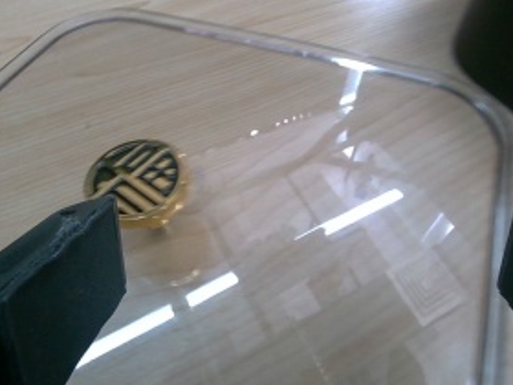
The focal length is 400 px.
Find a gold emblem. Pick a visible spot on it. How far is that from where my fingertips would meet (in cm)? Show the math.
Where the fingertips would meet: at (308, 226), depth ≈ 11.4 cm
Gold emblem: at (138, 176), depth ≈ 12.9 cm
Forward = object depth − fingertip depth = 12.9 − 11.4 = 1.5 cm
Right of the fingertips ≈ -5.4 cm
Down from the fingertips ≈ -1.5 cm
Total distance = √(forward² + right² + down²) = √(1.5² + (-5.4)² + (-1.5)²) = 5.8 cm
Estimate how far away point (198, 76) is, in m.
0.207
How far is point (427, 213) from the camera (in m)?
0.158
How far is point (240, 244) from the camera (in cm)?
15.1
